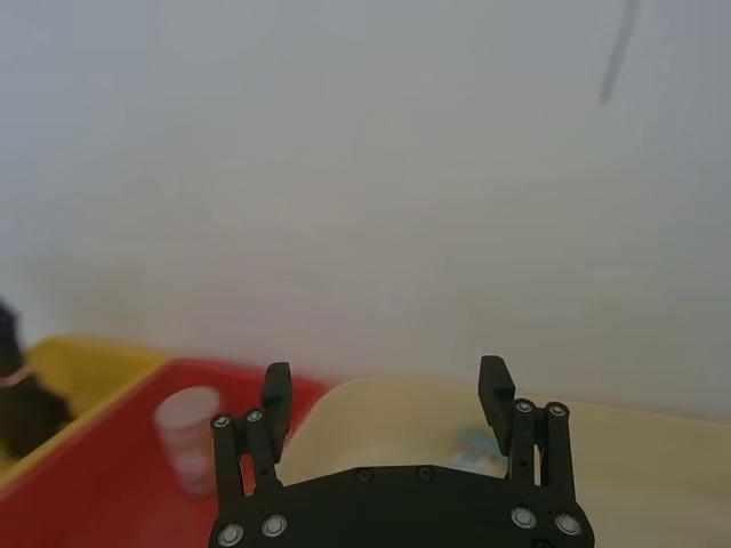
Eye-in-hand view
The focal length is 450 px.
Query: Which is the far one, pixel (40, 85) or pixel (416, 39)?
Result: Pixel (40, 85)
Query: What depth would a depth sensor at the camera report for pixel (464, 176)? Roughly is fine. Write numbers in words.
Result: Thirty-three centimetres
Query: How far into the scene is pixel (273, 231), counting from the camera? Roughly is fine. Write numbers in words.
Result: Forty centimetres
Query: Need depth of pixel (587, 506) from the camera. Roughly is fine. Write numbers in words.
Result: Thirty-six centimetres
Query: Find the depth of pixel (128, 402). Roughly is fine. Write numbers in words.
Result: Forty centimetres
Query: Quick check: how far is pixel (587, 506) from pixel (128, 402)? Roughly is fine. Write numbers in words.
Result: Forty centimetres
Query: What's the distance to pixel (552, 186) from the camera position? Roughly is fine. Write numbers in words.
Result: Thirty-one centimetres
